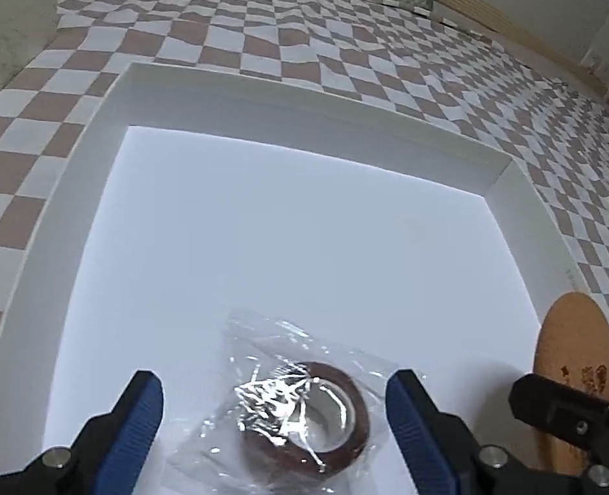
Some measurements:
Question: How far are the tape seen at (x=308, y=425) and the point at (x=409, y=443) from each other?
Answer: roughly 5.0 centimetres

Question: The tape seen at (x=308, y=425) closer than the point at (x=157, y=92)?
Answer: yes

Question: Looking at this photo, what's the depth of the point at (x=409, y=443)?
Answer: Close to 9.3 centimetres.

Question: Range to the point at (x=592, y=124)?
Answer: Roughly 80.2 centimetres.

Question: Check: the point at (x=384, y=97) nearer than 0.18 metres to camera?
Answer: no

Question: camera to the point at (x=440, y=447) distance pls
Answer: Estimated at 7.8 centimetres.

